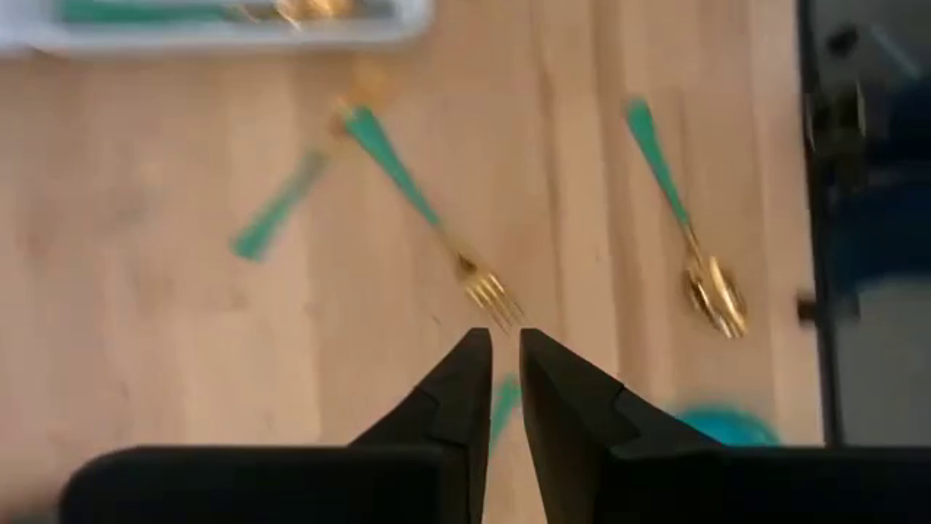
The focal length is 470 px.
If I nudge the teal handle near (364,125) horizontally to decrease its separation from the gripper, does it move right or left?
=> Right
In the camera image, does the slim green handle near (250,242) fail to be on the gripper's right?
=> Yes
For the slim green handle near (250,242) to be deleted by the crop, which half of the frame should be trimmed off, right or left?
=> Left
